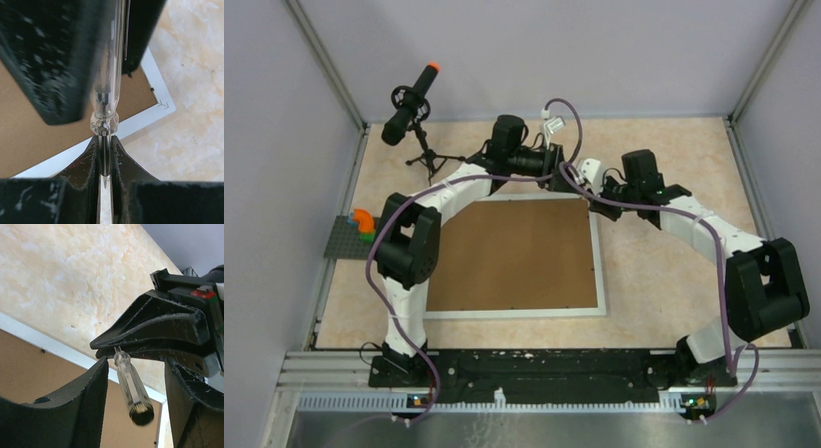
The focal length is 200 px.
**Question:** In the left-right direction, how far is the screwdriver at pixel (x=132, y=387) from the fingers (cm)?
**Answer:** 0.3 centimetres to the left

